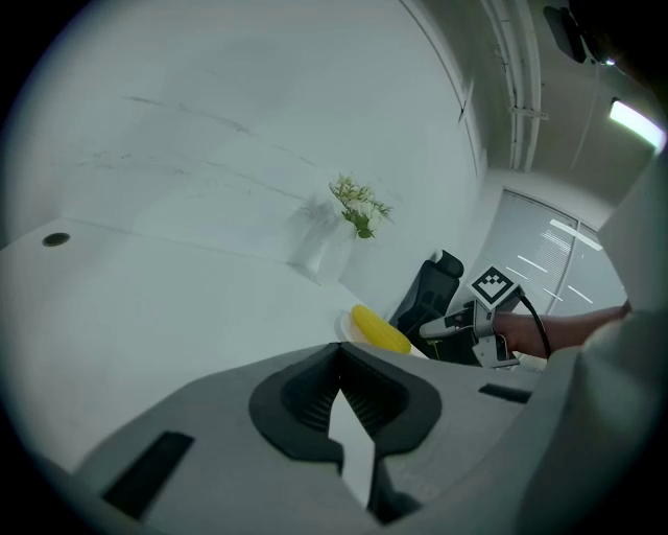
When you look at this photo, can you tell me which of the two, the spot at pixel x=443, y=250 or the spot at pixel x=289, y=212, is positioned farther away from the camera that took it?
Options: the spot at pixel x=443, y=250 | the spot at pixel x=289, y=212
the spot at pixel x=443, y=250
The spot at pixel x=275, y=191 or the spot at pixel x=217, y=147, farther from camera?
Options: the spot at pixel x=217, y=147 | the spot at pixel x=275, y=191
the spot at pixel x=275, y=191
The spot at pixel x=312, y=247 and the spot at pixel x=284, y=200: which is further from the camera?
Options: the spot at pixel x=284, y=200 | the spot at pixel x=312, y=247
the spot at pixel x=312, y=247
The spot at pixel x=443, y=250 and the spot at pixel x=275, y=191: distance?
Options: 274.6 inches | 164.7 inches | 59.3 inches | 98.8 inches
59.3 inches
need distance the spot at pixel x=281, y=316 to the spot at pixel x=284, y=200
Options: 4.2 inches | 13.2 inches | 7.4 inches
13.2 inches
